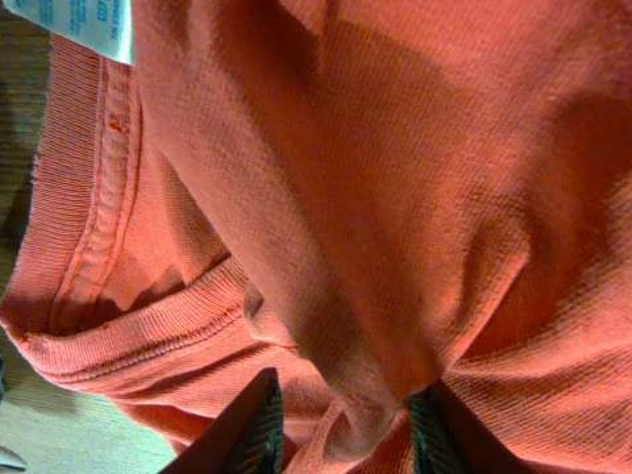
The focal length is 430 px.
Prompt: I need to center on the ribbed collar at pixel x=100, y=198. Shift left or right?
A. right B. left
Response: B

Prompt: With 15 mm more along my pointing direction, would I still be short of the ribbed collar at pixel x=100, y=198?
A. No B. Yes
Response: B

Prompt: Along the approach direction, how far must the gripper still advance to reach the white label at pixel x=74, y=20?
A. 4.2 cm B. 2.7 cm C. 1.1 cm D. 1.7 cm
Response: B

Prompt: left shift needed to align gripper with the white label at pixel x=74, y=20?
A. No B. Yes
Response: B

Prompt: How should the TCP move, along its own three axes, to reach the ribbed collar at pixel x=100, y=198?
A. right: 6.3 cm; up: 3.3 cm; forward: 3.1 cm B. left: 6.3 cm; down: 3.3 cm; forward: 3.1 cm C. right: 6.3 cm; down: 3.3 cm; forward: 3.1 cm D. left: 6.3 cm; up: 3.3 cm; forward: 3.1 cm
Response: D

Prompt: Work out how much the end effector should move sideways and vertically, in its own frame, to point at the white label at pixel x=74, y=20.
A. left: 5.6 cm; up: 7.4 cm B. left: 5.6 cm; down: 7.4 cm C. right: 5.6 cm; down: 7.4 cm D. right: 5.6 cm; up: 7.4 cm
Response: A

